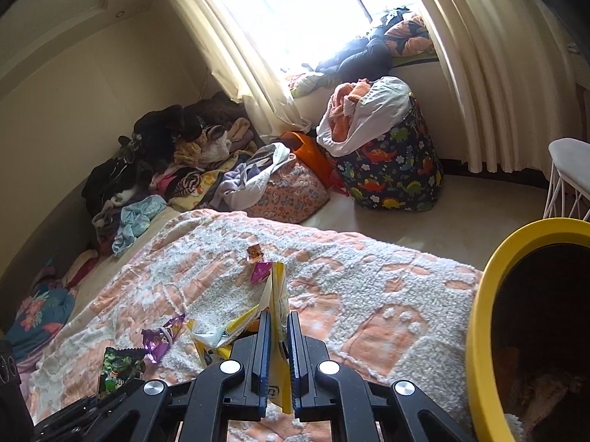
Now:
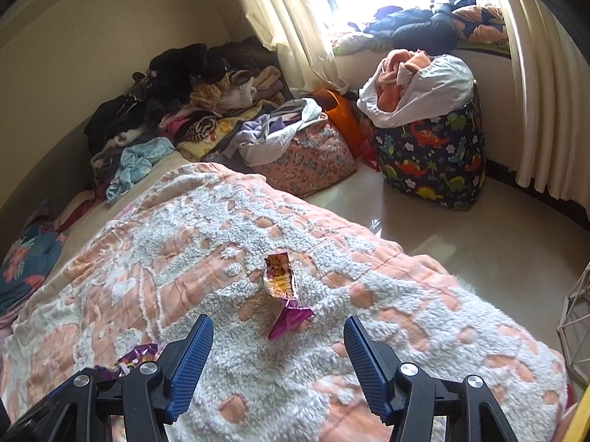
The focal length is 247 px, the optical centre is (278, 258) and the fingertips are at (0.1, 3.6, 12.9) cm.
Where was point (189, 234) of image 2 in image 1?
[196, 254]
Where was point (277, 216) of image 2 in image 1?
[254, 230]
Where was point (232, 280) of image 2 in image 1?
[229, 267]
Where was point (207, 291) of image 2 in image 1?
[214, 277]
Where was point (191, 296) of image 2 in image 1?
[204, 283]
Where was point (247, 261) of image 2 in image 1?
[237, 256]
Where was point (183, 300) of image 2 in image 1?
[199, 287]
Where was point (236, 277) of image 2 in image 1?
[232, 265]
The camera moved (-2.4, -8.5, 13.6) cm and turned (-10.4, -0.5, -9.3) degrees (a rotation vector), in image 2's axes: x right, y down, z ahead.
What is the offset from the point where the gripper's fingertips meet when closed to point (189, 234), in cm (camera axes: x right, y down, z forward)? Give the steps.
Match in image 1: (196, 254)
Lens distortion: small
Corrected for the turn = (196, 254) rotated by (10.4, 0.5, 9.3) degrees = (202, 195)
Parallax in y = 195 - 234 = -39 px
Pixels from centre = 195 - 258 = -63 px
Depth = (focal length * move down - pixels from centre * move ahead) / parallax = (247 * (-8.5) - (-63) * 13.6) / (-39) = (-2099.5 - (-856.8)) / (-39) = -1242.7 / (-39) = 31.9 cm
Right of the camera: about -12.2 cm
Down from the camera: about -3.3 cm
Offset = (right, down, depth) - fingertips = (-12.2, -3.3, 31.9) - (0.1, 3.6, 12.9) = (-12.3, -6.9, 19.0) cm
Is that point where the fingertips would close? no
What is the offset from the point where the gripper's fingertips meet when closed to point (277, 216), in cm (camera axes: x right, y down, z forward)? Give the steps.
Match in image 1: (254, 230)
Lens distortion: small
Corrected for the turn = (254, 230) rotated by (10.4, 0.5, 9.3) degrees = (264, 180)
Parallax in y = 180 - 216 = -36 px
Pixels from centre = 180 - 258 = -78 px
Depth = (focal length * move down - pixels from centre * move ahead) / parallax = (247 * (-8.5) - (-78) * 13.6) / (-36) = (-2099.5 - (-1060.8)) / (-36) = -1038.7 / (-36) = 28.9 cm
Right of the camera = (x - centre x) * depth / focal length = (277 - 278) * 28.9 / 247 = -0.1 cm
Down from the camera = (y - centre y) * depth / focal length = (216 - 258) * 28.9 / 247 = -4.9 cm
Offset = (right, down, depth) - fingertips = (-0.1, -4.9, 28.9) - (0.1, 3.6, 12.9) = (-0.2, -8.5, 16.0) cm
Is that point where the fingertips would close? no
